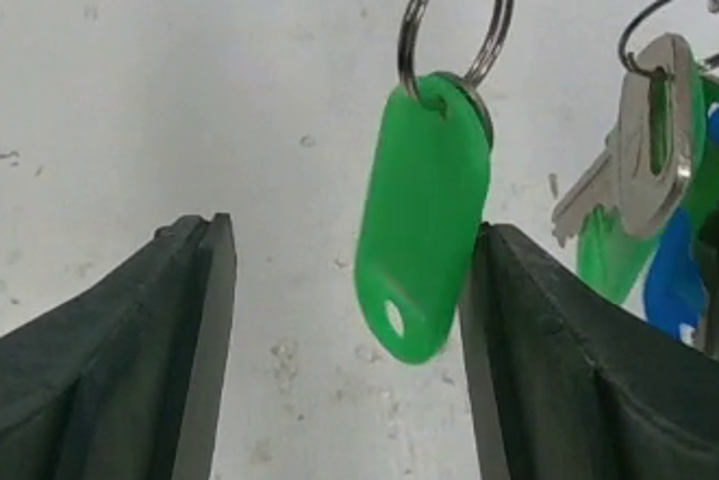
Q1. Tell me the width of the green tag seen at (x=429, y=174) in the real world. I need it in m.
A1. 0.017

Q2. What is the longest measurement of the green tag seen at (x=429, y=174)? I need it in m.
A2. 0.041

